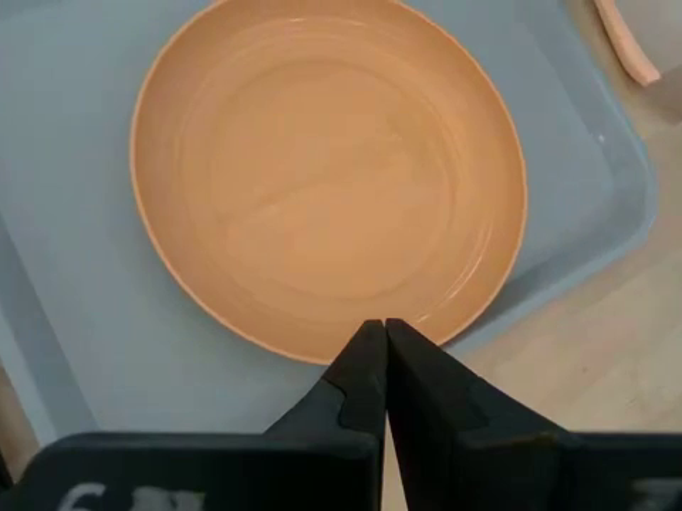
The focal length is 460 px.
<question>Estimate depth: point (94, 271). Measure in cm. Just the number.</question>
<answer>26</answer>
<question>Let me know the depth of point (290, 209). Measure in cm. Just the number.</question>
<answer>30</answer>
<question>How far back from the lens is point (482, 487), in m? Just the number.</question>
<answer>0.05</answer>
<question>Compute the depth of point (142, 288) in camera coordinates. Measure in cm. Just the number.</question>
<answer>26</answer>
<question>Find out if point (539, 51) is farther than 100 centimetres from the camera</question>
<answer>no</answer>
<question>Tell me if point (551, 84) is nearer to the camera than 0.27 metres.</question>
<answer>no</answer>
